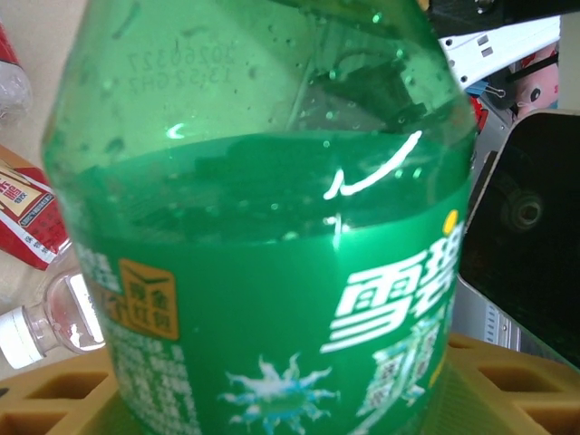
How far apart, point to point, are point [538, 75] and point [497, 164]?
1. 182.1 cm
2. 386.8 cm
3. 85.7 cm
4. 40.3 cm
3
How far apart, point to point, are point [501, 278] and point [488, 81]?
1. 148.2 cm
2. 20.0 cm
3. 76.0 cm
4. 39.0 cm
3
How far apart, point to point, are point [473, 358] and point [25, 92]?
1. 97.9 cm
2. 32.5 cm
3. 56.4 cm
2
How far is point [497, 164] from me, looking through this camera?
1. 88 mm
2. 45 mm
1
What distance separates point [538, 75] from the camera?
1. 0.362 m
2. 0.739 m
2
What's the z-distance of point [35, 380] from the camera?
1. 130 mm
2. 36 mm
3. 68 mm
3
